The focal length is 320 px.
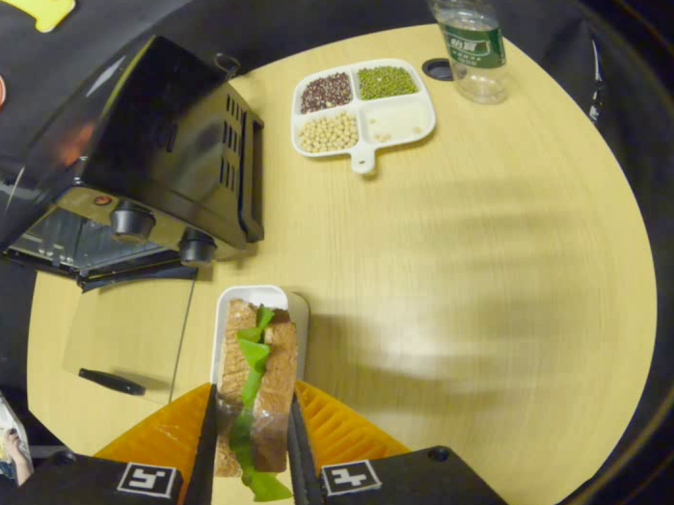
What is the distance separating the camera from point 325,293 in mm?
268

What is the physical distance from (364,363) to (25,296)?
4.538 feet

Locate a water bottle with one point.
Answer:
(466, 26)

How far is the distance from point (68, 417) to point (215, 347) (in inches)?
18.06

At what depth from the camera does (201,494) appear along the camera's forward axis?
5.4 cm

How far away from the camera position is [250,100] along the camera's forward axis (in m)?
0.392

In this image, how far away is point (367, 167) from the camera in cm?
26.9

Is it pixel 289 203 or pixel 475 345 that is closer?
pixel 475 345

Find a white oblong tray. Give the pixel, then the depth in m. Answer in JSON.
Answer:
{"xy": [300, 306], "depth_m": 0.250}

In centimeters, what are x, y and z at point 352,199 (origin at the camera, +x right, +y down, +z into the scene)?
(1.6, -5.5, 28.8)

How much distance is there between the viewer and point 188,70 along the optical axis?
0.777 feet

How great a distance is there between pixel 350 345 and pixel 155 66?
12.76 inches

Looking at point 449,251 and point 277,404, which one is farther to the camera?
point 449,251

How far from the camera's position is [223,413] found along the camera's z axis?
0.362 feet

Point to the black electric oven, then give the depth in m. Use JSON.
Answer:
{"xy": [166, 152], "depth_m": 0.200}

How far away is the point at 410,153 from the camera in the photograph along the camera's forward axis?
282 mm

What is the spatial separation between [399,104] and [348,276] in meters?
0.206

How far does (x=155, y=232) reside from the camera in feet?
0.722

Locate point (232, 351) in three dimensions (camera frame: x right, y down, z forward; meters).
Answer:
(-0.045, 0.051, 0.130)

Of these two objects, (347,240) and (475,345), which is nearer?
(475,345)

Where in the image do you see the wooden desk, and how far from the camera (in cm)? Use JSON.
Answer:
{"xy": [474, 297], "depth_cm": 22.6}
